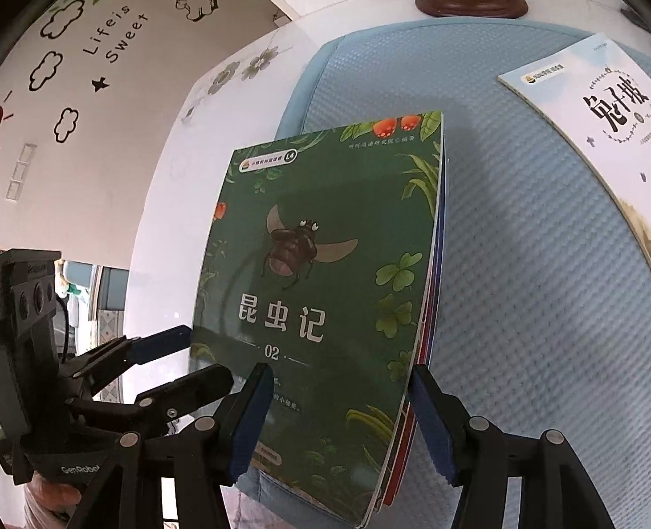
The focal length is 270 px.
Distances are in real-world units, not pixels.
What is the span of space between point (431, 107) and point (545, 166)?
0.088 m

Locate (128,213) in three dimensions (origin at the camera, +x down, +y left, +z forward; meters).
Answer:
(-0.280, 0.959, 1.072)

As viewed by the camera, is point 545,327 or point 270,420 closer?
point 545,327

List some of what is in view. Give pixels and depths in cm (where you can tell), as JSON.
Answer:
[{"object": "green bug book", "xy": [330, 291], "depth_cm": 12.7}, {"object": "white book", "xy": [600, 162]}, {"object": "blue mat", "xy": [534, 269], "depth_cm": 11.3}]

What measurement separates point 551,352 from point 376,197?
11.9 cm

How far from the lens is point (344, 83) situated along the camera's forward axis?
21.4cm

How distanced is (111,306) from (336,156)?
1.529 meters

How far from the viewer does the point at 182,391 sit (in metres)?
0.110

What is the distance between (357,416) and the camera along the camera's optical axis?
0.107 meters

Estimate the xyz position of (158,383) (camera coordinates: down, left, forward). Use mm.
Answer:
(164, 247, 318)

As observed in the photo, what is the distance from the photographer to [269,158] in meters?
0.171

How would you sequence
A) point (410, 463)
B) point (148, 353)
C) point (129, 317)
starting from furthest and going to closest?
point (129, 317) → point (148, 353) → point (410, 463)

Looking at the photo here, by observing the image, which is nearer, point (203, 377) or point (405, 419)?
point (405, 419)

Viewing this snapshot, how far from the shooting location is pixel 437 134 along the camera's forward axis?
114 mm

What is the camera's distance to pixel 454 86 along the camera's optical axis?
0.510 feet

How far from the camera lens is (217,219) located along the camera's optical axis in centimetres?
18.6

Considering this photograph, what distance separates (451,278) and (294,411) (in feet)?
0.358

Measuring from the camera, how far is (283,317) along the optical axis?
0.138 meters
